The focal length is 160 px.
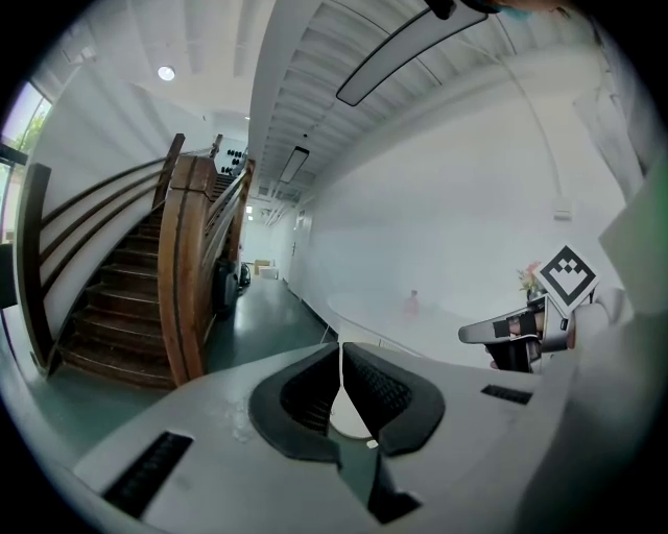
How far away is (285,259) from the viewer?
4.199 meters

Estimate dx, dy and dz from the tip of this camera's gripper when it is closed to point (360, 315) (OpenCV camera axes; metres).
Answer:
(0.084, 0.132, 0.471)

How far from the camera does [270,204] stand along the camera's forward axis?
153.92 inches

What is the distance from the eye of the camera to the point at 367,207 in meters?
1.437

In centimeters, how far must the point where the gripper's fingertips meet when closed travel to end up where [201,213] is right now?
71.1

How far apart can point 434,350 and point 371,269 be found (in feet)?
3.233

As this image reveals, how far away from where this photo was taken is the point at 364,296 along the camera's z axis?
0.892 meters

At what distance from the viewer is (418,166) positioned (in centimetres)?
96.6

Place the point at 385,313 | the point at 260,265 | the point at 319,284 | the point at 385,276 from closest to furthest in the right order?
the point at 385,313
the point at 385,276
the point at 319,284
the point at 260,265

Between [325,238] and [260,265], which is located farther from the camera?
[260,265]

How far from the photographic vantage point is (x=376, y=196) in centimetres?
134.7

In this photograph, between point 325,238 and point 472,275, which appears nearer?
point 472,275

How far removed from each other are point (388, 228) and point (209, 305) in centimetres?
179.6

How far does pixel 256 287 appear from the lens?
335.4 centimetres

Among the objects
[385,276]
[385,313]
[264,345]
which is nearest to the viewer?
[385,313]

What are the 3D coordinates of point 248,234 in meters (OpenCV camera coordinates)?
(-2.433, -0.912, 4.010)

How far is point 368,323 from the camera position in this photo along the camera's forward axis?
51.0 centimetres

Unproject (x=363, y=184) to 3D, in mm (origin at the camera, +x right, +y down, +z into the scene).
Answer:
(286, -871, 1531)

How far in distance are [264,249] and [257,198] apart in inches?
56.38

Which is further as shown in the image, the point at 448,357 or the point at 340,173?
the point at 340,173

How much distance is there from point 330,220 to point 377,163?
967 millimetres

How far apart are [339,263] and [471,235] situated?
130.1cm

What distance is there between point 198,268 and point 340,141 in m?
2.243

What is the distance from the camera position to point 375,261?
129.4cm

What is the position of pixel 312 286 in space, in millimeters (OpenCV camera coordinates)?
(-366, 300, 2385)

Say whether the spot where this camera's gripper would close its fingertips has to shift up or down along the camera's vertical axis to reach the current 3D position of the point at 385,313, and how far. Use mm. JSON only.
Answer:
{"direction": "down", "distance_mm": 145}

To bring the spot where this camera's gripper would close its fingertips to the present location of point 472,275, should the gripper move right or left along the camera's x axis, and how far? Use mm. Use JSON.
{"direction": "right", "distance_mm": 680}
